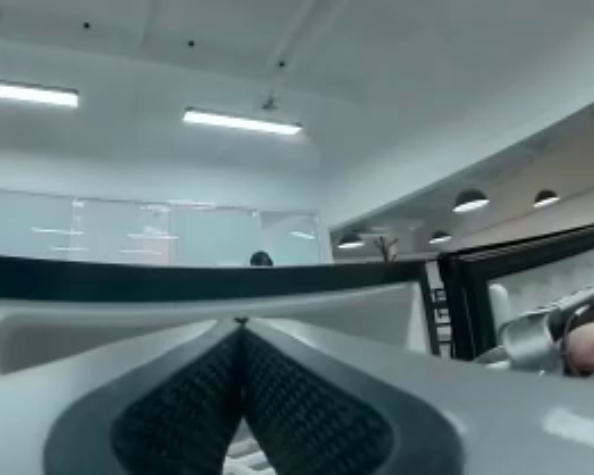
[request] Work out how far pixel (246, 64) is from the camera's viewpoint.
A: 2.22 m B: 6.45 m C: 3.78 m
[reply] C
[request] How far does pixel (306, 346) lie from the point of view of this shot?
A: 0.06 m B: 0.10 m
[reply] B
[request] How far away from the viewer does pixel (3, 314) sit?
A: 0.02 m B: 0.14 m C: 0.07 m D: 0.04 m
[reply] B
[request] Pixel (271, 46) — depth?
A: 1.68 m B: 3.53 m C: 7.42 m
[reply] B
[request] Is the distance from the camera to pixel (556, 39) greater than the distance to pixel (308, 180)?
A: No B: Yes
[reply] A
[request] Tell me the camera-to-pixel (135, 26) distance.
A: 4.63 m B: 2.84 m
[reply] B
